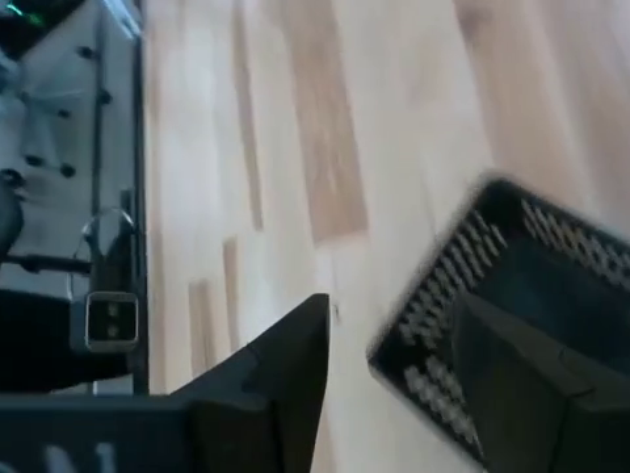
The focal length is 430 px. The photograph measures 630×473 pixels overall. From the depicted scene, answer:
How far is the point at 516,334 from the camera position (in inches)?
3.01

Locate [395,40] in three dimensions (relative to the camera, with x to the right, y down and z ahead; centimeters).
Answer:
(5.9, -14.2, 30.5)

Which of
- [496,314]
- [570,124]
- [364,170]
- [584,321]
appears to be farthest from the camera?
[364,170]

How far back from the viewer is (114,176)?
7.196 feet

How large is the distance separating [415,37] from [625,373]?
24.4 centimetres

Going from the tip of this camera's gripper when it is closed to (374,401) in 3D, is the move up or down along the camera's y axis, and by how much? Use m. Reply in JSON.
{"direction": "down", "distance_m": 0.084}

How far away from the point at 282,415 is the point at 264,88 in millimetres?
347

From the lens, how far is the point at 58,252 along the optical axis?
2.35 metres

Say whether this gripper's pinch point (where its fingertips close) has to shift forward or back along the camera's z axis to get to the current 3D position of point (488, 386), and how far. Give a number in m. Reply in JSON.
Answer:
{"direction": "back", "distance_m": 0.029}

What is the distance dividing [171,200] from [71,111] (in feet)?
8.48

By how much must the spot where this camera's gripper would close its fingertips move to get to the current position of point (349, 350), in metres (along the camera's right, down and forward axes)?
(0.003, 0.056, 0.173)

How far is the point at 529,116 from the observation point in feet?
0.79

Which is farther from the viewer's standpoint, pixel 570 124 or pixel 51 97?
pixel 51 97

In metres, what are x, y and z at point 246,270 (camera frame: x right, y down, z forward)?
(-0.054, 0.027, 0.344)

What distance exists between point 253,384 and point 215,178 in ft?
1.11

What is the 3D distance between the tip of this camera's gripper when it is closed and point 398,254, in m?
0.17

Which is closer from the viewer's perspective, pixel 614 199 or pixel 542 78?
pixel 614 199

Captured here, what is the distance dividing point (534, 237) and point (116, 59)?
104.35 inches

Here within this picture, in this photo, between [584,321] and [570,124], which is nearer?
[584,321]

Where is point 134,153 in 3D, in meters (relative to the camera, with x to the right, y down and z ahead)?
(-0.186, -0.086, 0.459)

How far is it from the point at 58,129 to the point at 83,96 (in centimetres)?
29.1

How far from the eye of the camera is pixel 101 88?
7.959ft

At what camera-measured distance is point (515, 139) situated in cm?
24.4

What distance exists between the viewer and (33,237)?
98.97 inches

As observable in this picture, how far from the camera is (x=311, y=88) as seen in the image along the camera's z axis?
0.34m

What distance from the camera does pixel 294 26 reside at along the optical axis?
367mm

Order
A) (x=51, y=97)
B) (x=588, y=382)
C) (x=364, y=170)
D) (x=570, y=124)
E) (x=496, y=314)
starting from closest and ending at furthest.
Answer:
(x=588, y=382) < (x=496, y=314) < (x=570, y=124) < (x=364, y=170) < (x=51, y=97)
